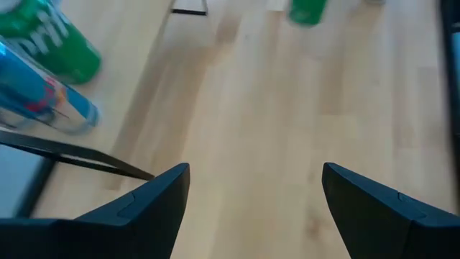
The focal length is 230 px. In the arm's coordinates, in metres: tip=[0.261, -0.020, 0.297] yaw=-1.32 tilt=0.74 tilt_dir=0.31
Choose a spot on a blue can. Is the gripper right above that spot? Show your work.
Blue can: pixel (42, 100)
Spot straight below the gripper: (250, 211)
Offset right in the picture: about -0.209 m
Offset up in the picture: about 0.095 m
Picture right, in the arm's axes = (cos(yaw), sin(yaw)) = (cos(-1.32), sin(-1.32)) = (0.248, -0.969)
Picture up, in the arm's axes = (-sin(yaw), cos(yaw)) = (0.969, 0.248)
Move = offset right * picture right + offset up * picture up = -0.209 * (0.248, -0.969) + 0.095 * (0.969, 0.248) = (0.040, 0.226) m
Target = tip + move = (0.261, -0.020) + (0.040, 0.226) = (0.301, 0.206) m
Length of the move = sqrt(0.040^2 + 0.226^2) = 0.230 m
Lined up (within 0.02 m)? 0.230 >= 0.02, so no
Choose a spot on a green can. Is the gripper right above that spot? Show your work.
Green can: pixel (39, 32)
Spot straight below the gripper: (250, 211)
Offset right in the picture: about -0.224 m
Offset up in the picture: about 0.171 m
Picture right, in the arm's axes = (cos(yaw), sin(yaw)) = (cos(-1.32), sin(-1.32)) = (0.248, -0.969)
Picture up, in the arm's axes = (-sin(yaw), cos(yaw)) = (0.969, 0.248)
Move = offset right * picture right + offset up * picture up = -0.224 * (0.248, -0.969) + 0.171 * (0.969, 0.248) = (0.110, 0.259) m
Target = tip + move = (0.261, -0.020) + (0.110, 0.259) = (0.371, 0.239) m
Length of the move = sqrt(0.110^2 + 0.259^2) = 0.281 m
Lined up (within 0.02 m)? 0.281 >= 0.02, so no
